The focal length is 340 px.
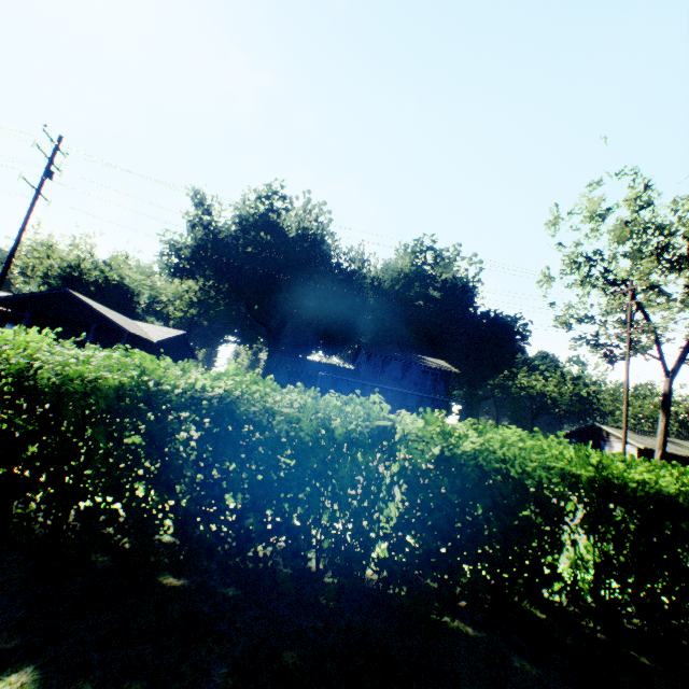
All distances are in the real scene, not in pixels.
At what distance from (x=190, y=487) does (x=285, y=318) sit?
5354 cm

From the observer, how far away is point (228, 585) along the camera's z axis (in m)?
3.05

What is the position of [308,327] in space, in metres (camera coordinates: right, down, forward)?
(-5.82, -2.69, 55.56)

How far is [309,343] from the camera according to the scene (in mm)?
62219

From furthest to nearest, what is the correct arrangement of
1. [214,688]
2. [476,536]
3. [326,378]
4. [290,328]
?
[290,328], [326,378], [476,536], [214,688]

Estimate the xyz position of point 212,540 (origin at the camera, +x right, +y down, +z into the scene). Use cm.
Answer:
(-106, 158, 278)

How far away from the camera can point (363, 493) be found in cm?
309

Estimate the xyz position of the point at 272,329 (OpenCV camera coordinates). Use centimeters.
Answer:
(-1252, -254, 6025)

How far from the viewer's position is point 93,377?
2.90 m

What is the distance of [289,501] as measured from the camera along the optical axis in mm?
3014

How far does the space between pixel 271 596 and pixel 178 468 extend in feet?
4.57

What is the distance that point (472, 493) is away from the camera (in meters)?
3.17

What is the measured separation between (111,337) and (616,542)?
3765 centimetres

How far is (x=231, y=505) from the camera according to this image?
4.86m

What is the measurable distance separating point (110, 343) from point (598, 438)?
5559cm

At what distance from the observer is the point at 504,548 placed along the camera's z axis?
120 inches

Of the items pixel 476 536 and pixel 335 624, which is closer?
pixel 335 624

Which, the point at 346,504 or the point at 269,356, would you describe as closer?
the point at 346,504

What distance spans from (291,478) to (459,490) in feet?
5.17

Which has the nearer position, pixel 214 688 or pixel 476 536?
pixel 214 688

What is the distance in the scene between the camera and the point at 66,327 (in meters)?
31.8

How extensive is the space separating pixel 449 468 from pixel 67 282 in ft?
228

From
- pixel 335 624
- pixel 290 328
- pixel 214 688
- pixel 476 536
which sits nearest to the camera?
pixel 214 688
